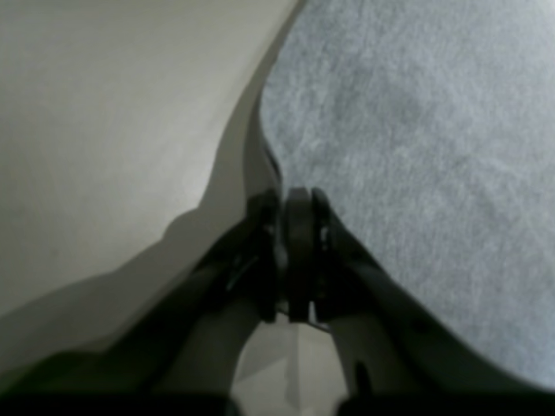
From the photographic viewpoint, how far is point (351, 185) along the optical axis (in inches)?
5.11

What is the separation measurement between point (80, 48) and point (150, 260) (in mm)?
58

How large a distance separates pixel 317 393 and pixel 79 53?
134 mm

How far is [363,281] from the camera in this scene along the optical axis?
72 mm

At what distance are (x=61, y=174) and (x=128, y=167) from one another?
0.60 inches

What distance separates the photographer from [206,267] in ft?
0.248

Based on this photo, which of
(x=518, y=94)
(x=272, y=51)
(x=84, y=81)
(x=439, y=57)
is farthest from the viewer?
(x=518, y=94)

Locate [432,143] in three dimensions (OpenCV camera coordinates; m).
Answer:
(0.080, -0.034, 0.159)

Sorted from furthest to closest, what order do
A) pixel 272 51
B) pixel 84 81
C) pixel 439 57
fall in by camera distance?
pixel 439 57 > pixel 272 51 > pixel 84 81

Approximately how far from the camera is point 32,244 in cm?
7.6

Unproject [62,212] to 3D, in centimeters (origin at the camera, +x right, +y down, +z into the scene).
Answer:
(-5.3, 0.1, 8.0)

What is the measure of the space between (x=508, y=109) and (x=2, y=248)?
0.907ft

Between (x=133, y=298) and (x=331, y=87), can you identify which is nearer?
(x=133, y=298)

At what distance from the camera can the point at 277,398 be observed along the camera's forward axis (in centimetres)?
11.0

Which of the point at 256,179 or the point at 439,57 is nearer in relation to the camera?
the point at 256,179

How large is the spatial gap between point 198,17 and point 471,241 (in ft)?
0.577

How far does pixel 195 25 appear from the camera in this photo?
0.098 metres

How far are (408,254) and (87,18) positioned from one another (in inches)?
5.78

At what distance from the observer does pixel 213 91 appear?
10.0 cm

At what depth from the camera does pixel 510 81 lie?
21.8 cm

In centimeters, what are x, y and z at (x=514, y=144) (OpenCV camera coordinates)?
(16.9, -4.5, 21.6)

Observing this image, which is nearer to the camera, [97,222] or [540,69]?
[97,222]

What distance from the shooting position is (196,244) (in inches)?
3.76
